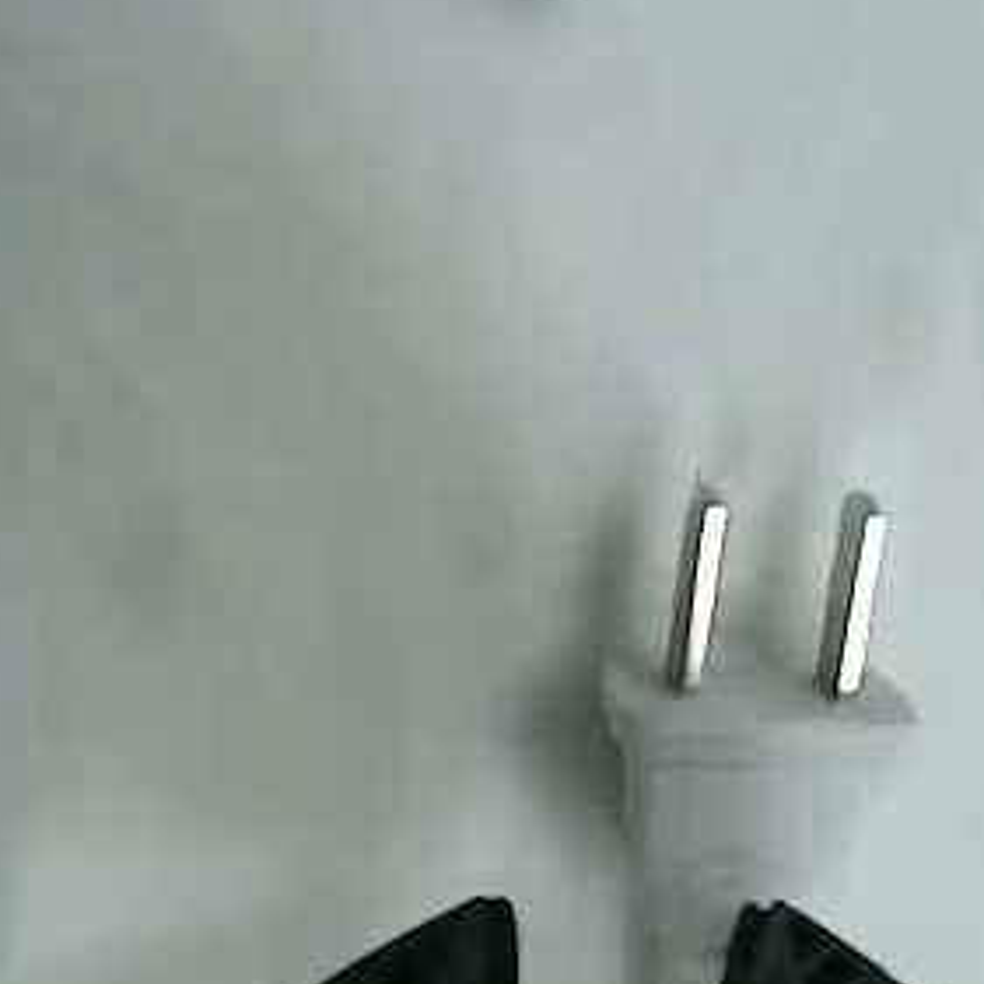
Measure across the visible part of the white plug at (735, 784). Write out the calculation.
Actual size ≈ 2.3 cm
Opposite edges: (608, 719), (842, 839)
Apparent size = sqrt((842 - 608)^2 + (839 - 719)^2) = 263 px
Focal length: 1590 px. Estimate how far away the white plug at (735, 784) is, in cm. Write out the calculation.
Distance = focal length * actual size / apparent size = 1590 * 2.3 / 263 = 13.9 cm
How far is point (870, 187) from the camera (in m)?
0.121
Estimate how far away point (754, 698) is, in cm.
13.0
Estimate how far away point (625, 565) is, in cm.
12.7
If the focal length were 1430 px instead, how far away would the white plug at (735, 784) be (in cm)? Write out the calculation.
Distance = focal length * actual size / apparent size = 1430 * 2.3 / 263 = 12.5 cm
